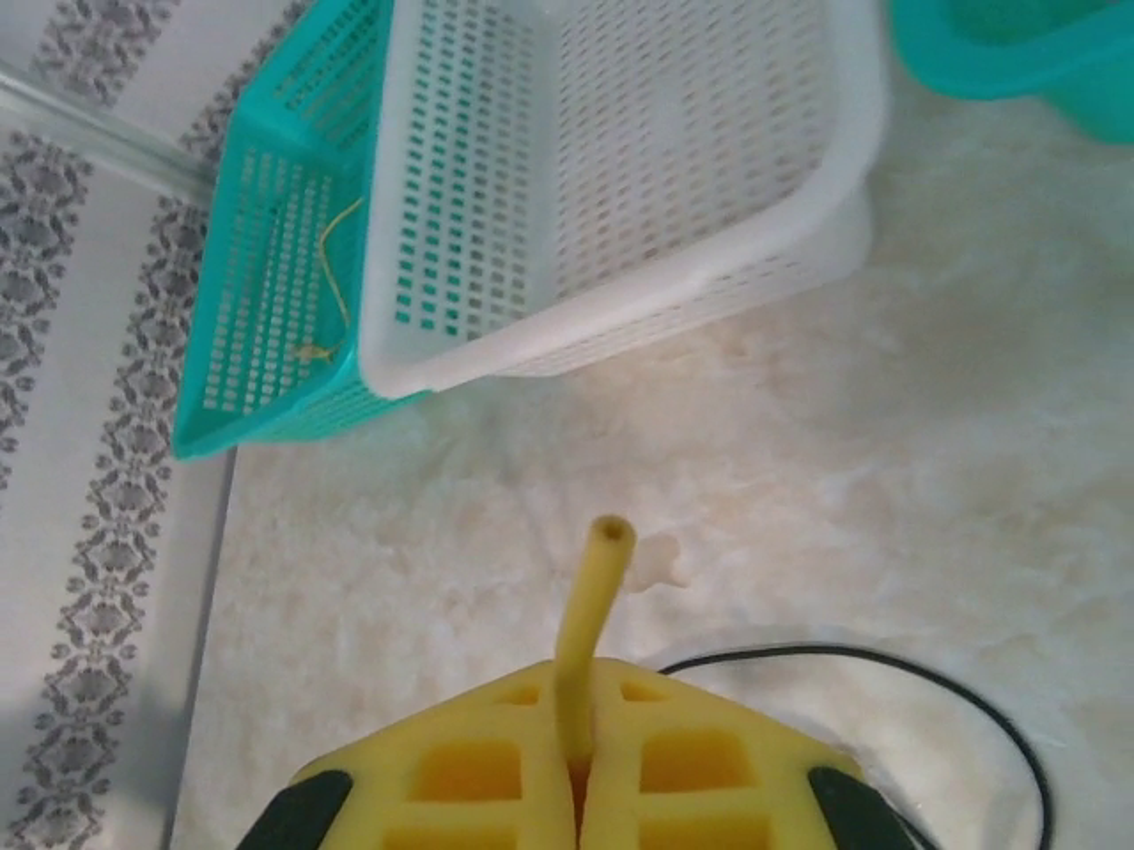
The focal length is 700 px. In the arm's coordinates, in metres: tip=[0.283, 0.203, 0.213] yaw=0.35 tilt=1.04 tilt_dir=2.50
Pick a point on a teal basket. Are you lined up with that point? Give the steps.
Teal basket: pixel (1065, 52)
Going straight down, the gripper lands at: (979, 686)
Gap right in the picture ≈ 0.070 m
Gap up in the picture ≈ 0.140 m
Picture right, in the arm's axes = (cos(yaw), sin(yaw)) = (cos(0.35), sin(0.35)) = (0.939, 0.343)
Picture up, in the arm's axes = (-sin(yaw), cos(yaw)) = (-0.343, 0.939)
Move = gap right · picture right + gap up · picture up = 0.070 · (0.939, 0.343) + 0.140 · (-0.343, 0.939) = (0.018, 0.155) m
New position = tip + move = (0.283, 0.203) + (0.018, 0.155) = (0.301, 0.358) m
Length of the move = √(0.018² + 0.155²) = 0.156 m
Lined up (within 0.02 m)? 0.156 ≥ 0.02, so no
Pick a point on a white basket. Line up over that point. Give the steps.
White basket: pixel (608, 176)
Going straight down, the gripper lands at: (979, 686)
Gap right in the picture ≈ -0.140 m
Gap up in the picture ≈ 0.282 m
Picture right, in the arm's axes = (cos(yaw), sin(yaw)) = (cos(0.35), sin(0.35)) = (0.939, 0.343)
Picture up, in the arm's axes = (-sin(yaw), cos(yaw)) = (-0.343, 0.939)
Move = gap right · picture right + gap up · picture up = -0.140 · (0.939, 0.343) + 0.282 · (-0.343, 0.939) = (-0.228, 0.217) m
New position = tip + move = (0.283, 0.203) + (-0.228, 0.217) = (0.055, 0.420) m
Length of the move = √((-0.228)² + 0.217²) = 0.315 m
Already lined up (within 0.02 m)? 0.315 ≥ 0.02, so no
